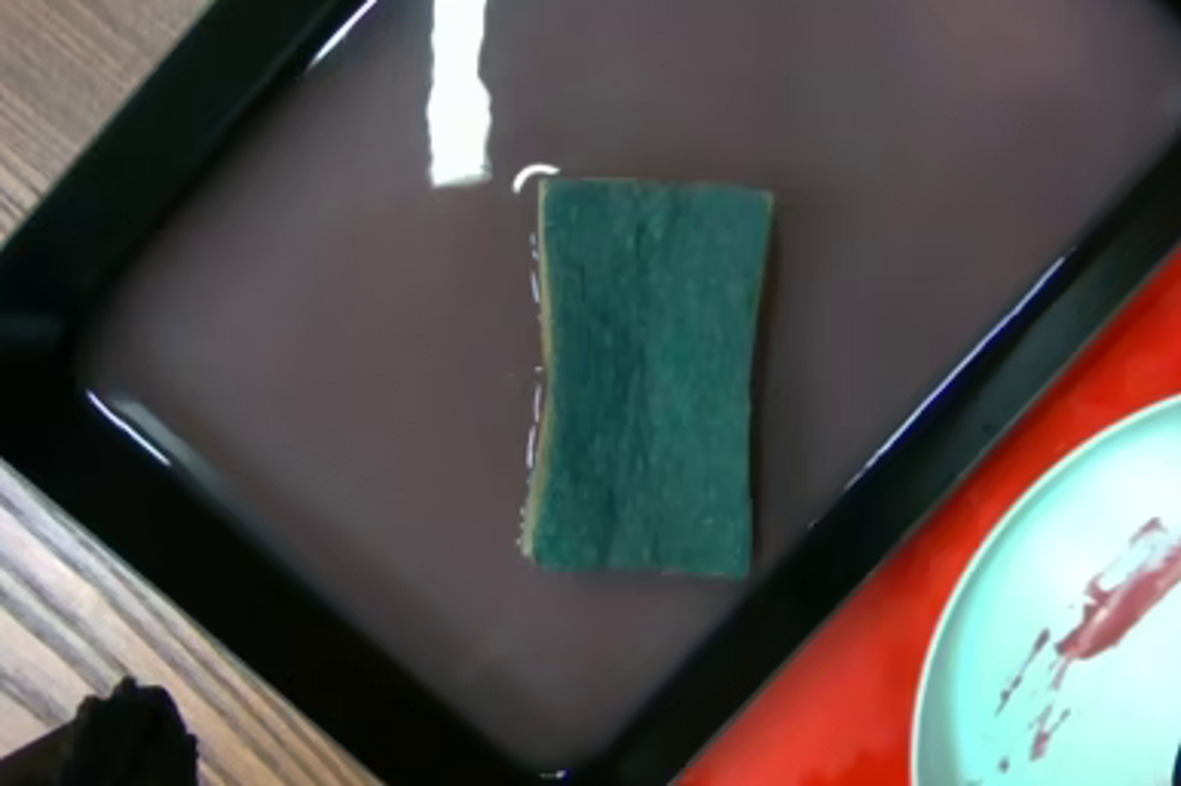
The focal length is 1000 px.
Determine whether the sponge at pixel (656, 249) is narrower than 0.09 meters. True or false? true
